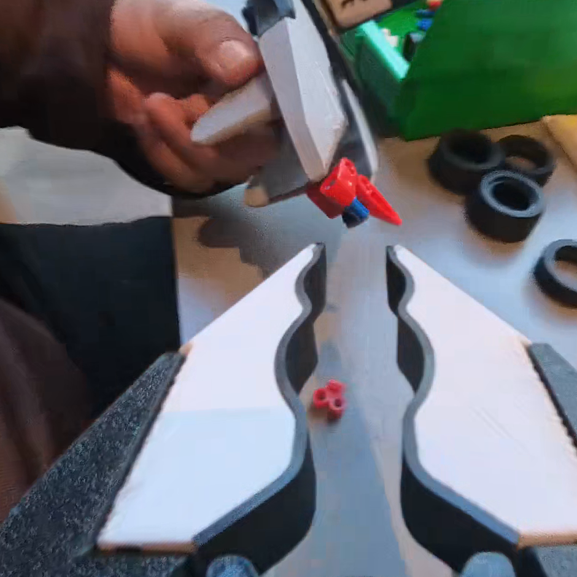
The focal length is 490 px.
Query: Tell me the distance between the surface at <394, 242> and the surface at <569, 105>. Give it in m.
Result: Around 0.208 m.
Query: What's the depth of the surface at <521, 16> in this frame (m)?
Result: 0.277 m or so.
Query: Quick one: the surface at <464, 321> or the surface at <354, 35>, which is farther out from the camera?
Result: I'd go with the surface at <354, 35>.
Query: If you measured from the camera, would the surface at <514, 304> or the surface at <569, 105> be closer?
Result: The surface at <514, 304>, I think.
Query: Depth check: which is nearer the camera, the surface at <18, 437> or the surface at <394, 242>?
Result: The closer one is the surface at <18, 437>.
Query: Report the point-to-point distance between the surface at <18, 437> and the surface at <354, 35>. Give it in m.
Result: It's about 0.309 m.
